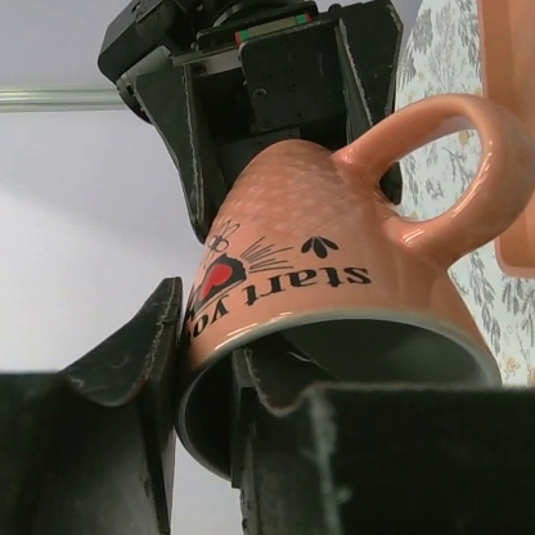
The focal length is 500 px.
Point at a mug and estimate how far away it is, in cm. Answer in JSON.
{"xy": [313, 259], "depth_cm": 10.2}
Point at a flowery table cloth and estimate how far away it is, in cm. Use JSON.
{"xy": [524, 317], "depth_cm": 40.2}
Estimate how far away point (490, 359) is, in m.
0.10
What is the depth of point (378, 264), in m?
0.10
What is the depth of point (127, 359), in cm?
8.8
